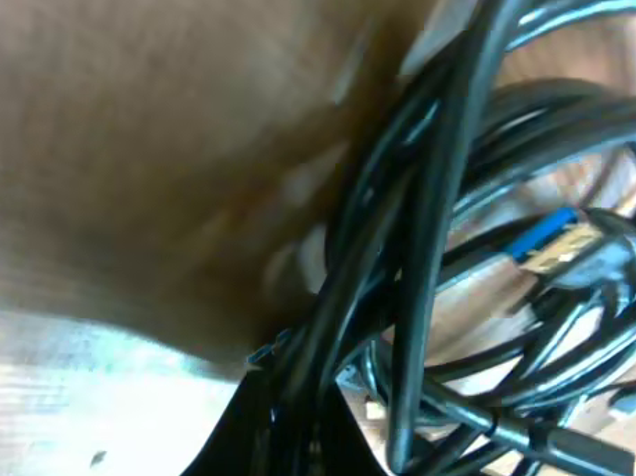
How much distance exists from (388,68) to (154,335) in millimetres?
59

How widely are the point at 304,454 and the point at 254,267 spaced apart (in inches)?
1.41

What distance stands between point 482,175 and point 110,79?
5.9cm

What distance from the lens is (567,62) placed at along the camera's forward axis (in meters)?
0.087

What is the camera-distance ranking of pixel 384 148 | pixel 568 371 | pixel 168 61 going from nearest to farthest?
pixel 168 61 → pixel 384 148 → pixel 568 371

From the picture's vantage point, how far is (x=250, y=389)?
0.267ft

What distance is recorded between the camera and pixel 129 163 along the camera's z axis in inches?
2.17

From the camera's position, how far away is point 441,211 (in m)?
0.069

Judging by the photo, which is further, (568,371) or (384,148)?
(568,371)

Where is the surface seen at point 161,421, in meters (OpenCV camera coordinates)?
(-0.035, 0.041, 0.098)

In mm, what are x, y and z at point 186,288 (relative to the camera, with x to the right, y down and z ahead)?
(-22, 9, 75)

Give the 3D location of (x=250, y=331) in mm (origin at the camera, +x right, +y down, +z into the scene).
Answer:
(-14, 19, 92)

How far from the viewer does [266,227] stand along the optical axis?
75 millimetres

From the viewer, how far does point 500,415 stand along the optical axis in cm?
12.0

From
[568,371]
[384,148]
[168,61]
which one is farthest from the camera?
[568,371]

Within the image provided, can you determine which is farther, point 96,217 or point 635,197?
point 635,197

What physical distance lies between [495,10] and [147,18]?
44 mm

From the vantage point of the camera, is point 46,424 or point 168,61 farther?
point 46,424

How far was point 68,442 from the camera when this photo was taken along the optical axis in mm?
87

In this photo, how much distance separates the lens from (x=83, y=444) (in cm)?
9.0

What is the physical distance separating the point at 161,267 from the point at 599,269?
0.339ft

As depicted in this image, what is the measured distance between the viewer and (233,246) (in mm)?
74

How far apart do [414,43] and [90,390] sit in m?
0.080
